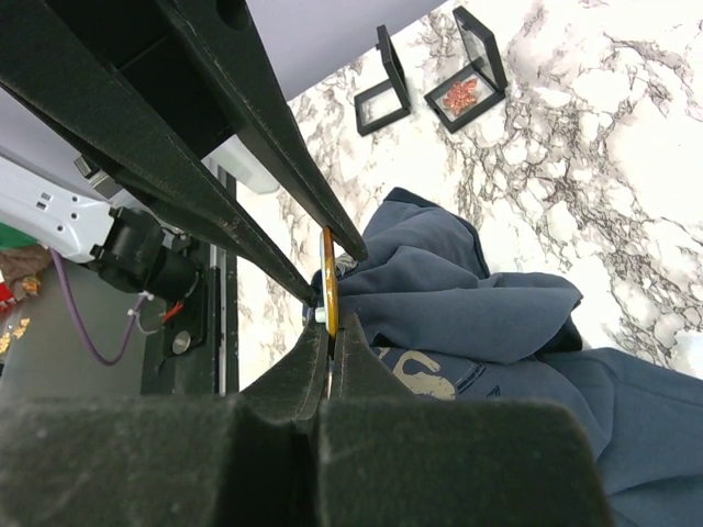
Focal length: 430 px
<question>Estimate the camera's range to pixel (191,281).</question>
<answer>That's 22.4 inches.</answer>
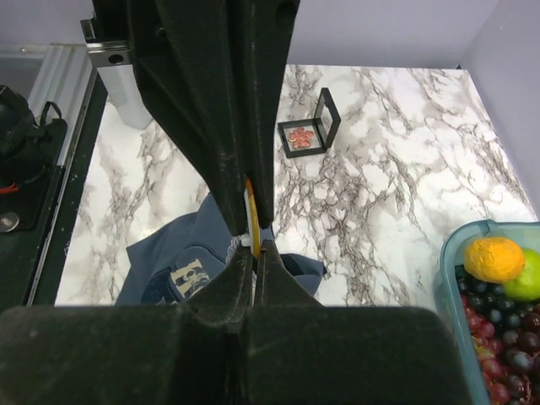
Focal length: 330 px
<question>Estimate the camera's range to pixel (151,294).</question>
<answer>That's 14.9 inches.</answer>
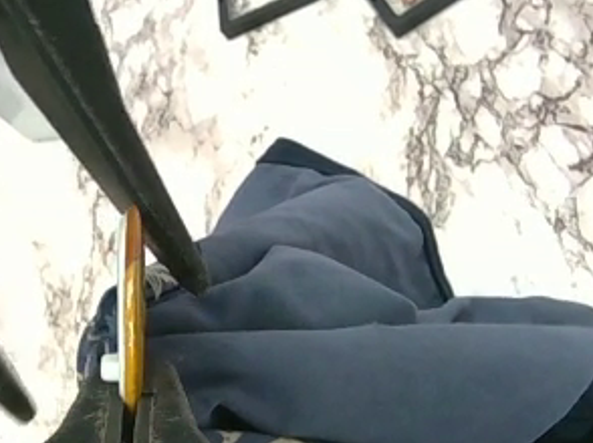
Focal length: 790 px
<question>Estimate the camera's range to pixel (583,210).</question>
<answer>That's 15.5 inches.</answer>
